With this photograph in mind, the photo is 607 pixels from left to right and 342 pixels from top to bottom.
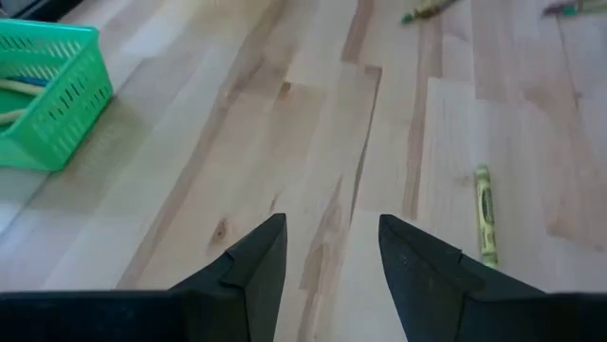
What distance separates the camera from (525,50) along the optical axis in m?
0.313

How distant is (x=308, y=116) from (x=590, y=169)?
224 mm

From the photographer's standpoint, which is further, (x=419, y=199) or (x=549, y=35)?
(x=549, y=35)

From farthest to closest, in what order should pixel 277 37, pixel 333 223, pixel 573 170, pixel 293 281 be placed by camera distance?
pixel 277 37 → pixel 573 170 → pixel 333 223 → pixel 293 281

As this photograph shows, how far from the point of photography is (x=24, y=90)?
266 millimetres

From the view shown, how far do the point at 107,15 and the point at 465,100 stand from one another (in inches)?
15.42

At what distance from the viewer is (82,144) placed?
24.6cm

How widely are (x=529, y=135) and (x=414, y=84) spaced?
10.5 cm

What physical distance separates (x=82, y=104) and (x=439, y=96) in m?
0.299

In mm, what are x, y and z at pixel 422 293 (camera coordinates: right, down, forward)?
(28, 29, 75)

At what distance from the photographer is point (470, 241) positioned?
20.4 cm

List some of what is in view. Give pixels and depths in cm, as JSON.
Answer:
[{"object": "green bin", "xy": [57, 95], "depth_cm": 20.9}]

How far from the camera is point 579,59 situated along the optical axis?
12.04 inches

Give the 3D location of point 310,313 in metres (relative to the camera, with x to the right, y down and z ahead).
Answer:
(0.003, 0.082, 0.180)

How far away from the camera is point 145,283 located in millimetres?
189

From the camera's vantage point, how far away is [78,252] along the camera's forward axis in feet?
0.654

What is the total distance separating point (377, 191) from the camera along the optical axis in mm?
225

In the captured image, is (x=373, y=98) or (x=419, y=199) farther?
(x=373, y=98)
